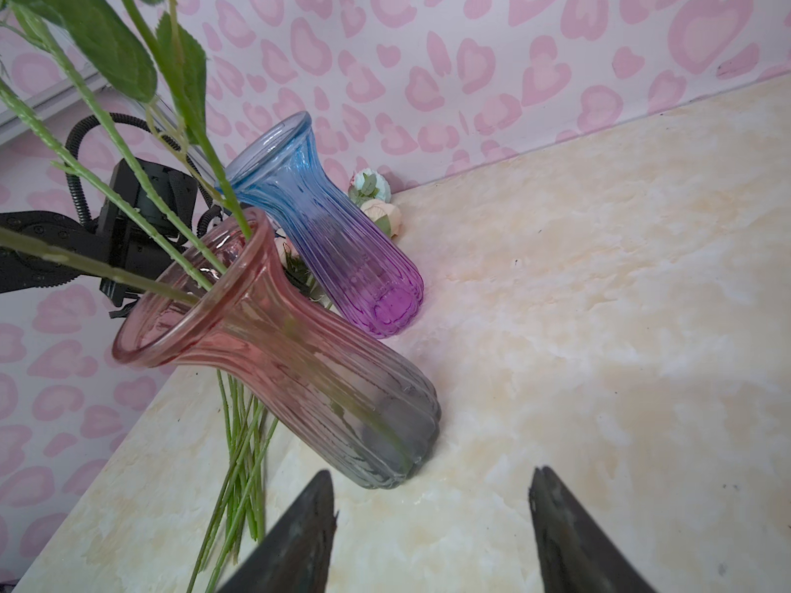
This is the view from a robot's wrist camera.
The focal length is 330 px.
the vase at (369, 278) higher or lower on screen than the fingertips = higher
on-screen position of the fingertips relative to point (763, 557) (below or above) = above
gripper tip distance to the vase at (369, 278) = 11.2 inches
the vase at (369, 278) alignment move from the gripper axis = 2.7 inches left; 2.2 inches down
